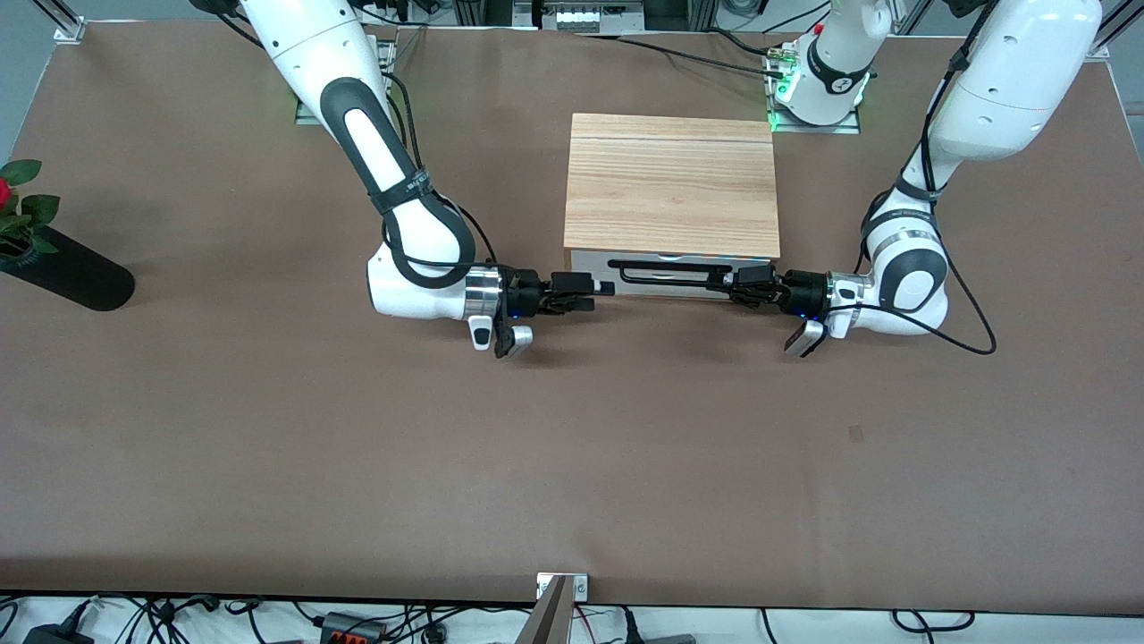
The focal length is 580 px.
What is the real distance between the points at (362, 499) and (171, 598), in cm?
34.2
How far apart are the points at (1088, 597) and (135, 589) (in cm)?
157.7
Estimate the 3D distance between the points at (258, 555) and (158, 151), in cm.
88.3
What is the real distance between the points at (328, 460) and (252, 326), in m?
0.308
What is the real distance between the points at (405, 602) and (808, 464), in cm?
72.6
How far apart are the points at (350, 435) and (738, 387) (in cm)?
71.0
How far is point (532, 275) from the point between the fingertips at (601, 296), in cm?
12.8
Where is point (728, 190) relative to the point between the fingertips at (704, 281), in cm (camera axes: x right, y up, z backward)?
3.9, 15.1, 0.4
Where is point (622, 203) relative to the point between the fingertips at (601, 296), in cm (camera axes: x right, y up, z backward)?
3.5, 15.4, -2.5
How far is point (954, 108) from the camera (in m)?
0.706
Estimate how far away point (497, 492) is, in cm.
101.6
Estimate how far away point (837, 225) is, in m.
1.178
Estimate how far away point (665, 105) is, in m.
1.272
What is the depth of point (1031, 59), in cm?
62.2
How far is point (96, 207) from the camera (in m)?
1.204
